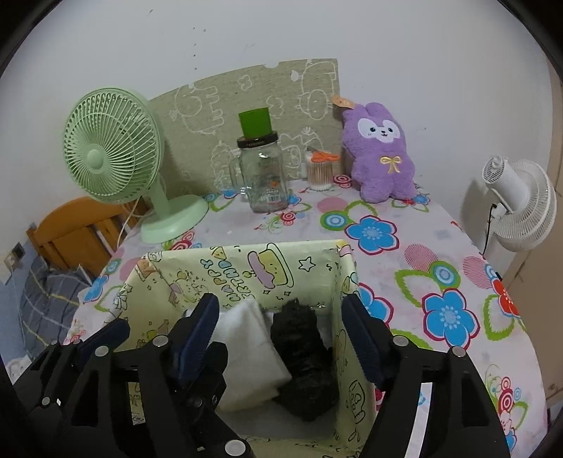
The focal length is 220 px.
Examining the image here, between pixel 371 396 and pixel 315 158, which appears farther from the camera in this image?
pixel 315 158

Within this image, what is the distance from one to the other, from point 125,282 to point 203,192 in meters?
0.410

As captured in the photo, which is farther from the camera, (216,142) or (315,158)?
(216,142)

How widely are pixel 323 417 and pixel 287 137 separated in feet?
1.616

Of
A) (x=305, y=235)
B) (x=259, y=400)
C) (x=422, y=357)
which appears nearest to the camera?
(x=422, y=357)

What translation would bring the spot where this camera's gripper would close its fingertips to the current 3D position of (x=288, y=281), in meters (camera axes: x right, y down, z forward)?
(0.007, -0.002, 0.055)

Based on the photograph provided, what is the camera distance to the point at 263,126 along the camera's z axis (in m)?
0.317

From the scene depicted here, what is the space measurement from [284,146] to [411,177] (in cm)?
28.3

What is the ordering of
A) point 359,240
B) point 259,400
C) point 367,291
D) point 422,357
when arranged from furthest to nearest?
1. point 359,240
2. point 367,291
3. point 259,400
4. point 422,357

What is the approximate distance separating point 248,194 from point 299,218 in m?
0.106

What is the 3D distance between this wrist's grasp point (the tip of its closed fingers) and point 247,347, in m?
0.061

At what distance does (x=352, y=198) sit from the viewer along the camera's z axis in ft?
1.309

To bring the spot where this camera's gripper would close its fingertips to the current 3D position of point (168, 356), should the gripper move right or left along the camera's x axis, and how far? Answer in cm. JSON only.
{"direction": "left", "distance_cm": 4.4}

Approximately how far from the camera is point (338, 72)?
0.348 meters

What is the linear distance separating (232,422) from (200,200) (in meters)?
0.438

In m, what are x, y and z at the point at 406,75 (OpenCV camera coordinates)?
(0.295, -0.386, 0.327)

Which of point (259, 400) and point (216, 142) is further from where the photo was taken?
point (216, 142)

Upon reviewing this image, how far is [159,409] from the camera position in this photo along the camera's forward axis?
0.042 meters

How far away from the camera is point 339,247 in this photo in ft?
0.525

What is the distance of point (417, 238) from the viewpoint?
284 millimetres

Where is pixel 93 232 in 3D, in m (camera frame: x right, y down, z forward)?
(-0.688, -0.034, 0.580)

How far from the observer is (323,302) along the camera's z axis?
0.649 feet

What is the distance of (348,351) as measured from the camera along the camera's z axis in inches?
4.66

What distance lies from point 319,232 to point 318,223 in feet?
0.075

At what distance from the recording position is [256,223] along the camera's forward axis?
0.382m

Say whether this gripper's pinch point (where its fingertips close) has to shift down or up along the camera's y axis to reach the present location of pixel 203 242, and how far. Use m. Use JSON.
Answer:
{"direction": "up", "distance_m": 0.034}

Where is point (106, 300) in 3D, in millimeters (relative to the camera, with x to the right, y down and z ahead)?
(-305, 103, 281)
